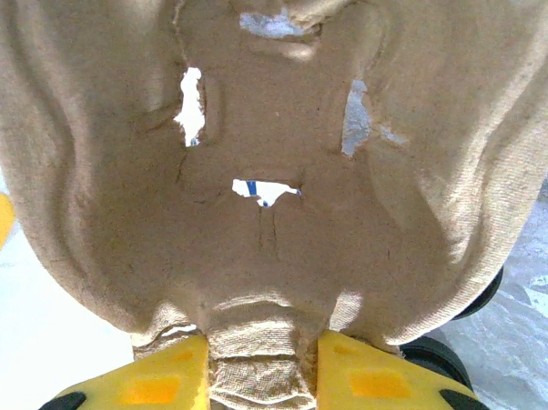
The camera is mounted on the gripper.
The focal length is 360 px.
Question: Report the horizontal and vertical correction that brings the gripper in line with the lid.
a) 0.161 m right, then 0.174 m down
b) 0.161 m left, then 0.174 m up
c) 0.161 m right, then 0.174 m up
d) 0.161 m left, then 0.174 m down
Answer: a

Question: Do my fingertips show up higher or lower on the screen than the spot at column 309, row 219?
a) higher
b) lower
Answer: b

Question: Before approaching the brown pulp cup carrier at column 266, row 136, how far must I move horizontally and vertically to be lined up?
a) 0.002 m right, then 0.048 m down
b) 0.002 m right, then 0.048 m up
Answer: b

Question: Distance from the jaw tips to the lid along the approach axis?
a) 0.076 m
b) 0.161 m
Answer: b

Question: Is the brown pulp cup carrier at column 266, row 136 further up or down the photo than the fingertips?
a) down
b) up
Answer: b

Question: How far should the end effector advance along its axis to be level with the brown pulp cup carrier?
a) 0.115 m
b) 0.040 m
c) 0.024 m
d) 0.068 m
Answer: b

